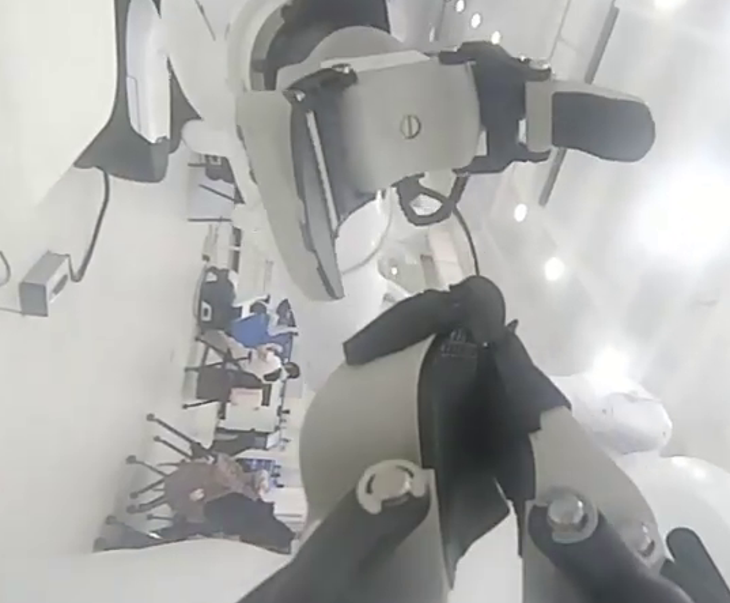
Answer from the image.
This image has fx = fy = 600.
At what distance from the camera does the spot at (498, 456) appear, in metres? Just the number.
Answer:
0.12
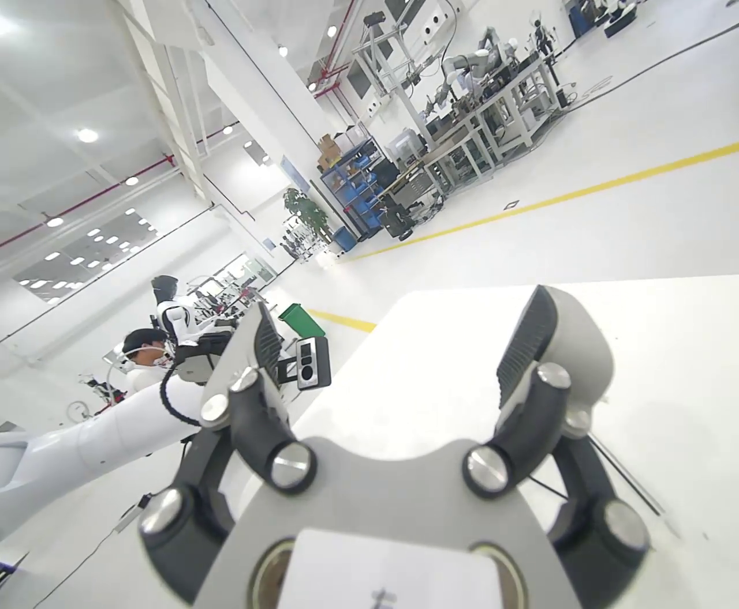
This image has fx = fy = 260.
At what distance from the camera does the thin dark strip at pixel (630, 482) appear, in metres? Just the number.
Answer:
0.21
